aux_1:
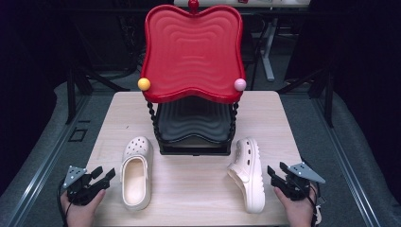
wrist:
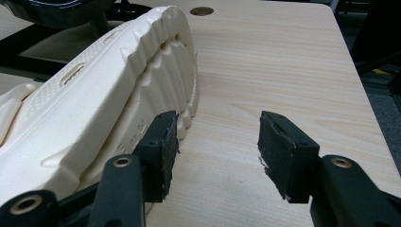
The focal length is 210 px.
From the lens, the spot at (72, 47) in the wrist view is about 33.2 centimetres away.
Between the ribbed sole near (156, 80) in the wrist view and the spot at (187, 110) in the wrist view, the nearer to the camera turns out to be the ribbed sole near (156, 80) in the wrist view.
